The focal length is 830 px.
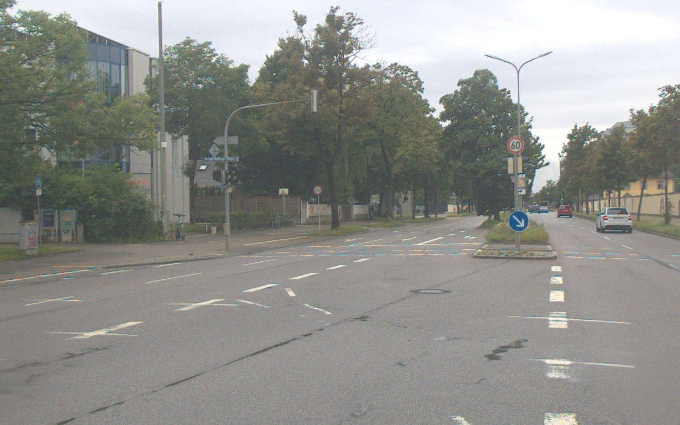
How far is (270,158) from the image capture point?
69247 millimetres

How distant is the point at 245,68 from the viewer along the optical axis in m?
58.3

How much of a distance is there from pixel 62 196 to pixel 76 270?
16.1m

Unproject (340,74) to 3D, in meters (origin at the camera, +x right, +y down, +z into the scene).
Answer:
(0.01, -8.16, 51.65)

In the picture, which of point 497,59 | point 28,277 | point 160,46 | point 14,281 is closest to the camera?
point 14,281

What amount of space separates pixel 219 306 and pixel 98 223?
28.1 m

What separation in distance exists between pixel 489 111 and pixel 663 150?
53.3ft

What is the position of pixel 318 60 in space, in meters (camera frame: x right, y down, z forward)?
(-1.29, -8.93, 51.21)

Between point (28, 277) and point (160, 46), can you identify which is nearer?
point (28, 277)

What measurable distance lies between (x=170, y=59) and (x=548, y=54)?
23.0 metres

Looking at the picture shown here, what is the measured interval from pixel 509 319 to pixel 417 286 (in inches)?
176

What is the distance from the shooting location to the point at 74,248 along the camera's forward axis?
3518 centimetres

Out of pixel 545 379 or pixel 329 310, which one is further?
pixel 329 310

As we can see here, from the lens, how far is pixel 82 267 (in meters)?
26.7

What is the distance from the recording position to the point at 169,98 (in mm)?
49701

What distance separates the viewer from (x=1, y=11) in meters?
27.6

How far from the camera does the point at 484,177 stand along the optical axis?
58.5m

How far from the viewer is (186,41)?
52.0m

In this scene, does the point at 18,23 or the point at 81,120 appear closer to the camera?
the point at 18,23

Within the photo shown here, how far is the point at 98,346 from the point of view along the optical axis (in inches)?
390

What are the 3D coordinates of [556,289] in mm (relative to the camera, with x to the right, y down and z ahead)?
(3954, 1348, 15136)

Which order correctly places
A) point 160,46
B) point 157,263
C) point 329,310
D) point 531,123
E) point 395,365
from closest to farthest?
1. point 395,365
2. point 329,310
3. point 157,263
4. point 160,46
5. point 531,123

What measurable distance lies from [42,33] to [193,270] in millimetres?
10514
